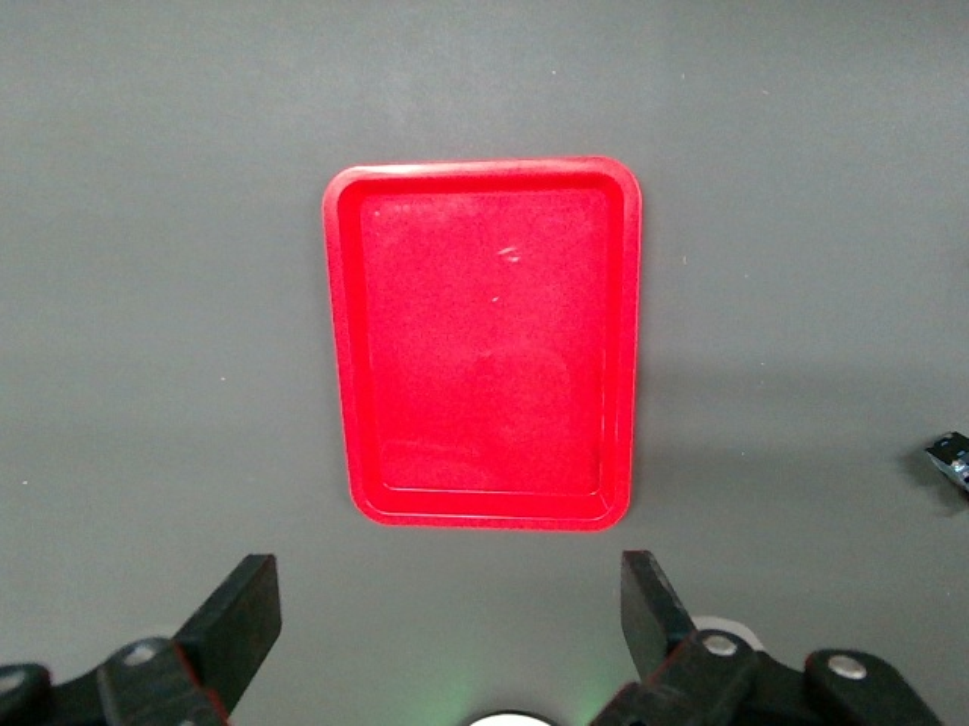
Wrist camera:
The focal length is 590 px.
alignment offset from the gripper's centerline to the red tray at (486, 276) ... 0.01 m right, 0.11 m up
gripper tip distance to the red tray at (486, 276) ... 0.39 m
